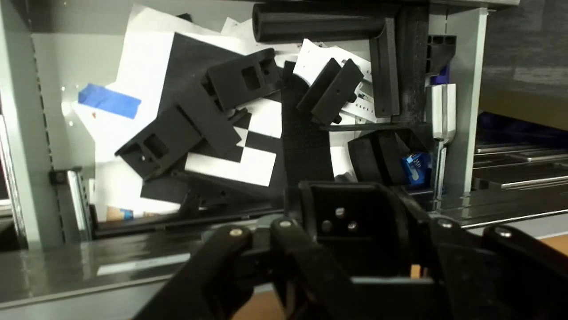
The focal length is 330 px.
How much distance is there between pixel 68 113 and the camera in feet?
1.12

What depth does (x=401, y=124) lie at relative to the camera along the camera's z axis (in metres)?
0.41

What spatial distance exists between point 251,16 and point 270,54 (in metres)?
0.06

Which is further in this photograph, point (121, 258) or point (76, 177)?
point (76, 177)

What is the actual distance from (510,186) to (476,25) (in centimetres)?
21.6

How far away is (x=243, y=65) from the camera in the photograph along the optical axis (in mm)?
340

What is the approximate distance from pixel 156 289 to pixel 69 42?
26.9 cm

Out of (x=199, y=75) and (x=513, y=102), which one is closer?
(x=199, y=75)

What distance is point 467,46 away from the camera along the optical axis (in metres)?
0.42

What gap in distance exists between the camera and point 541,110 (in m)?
0.68

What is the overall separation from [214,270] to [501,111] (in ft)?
2.85

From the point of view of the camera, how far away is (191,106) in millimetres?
339

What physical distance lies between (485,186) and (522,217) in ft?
0.41

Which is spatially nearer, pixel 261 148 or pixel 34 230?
pixel 34 230

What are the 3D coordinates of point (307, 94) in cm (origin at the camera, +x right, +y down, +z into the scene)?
(2.7, -8.1, 39.0)

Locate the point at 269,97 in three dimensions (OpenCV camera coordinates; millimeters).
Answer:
(-20, -78, 397)

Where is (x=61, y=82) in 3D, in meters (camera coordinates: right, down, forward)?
(-0.230, -0.081, 0.335)

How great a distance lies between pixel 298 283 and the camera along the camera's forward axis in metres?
0.09

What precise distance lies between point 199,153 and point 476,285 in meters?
0.34

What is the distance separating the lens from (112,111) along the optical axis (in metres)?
0.35

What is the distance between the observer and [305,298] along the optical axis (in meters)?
0.09

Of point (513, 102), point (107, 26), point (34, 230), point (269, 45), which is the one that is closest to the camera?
point (34, 230)

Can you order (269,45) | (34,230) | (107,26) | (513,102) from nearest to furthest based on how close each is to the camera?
1. (34,230)
2. (107,26)
3. (269,45)
4. (513,102)
